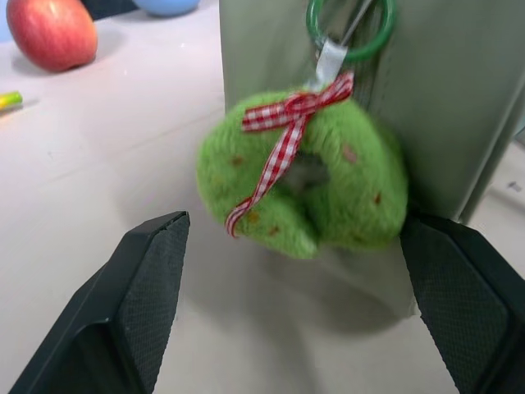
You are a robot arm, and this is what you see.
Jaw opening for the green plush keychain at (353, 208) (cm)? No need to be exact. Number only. 7
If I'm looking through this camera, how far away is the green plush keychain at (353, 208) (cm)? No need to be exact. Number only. 9
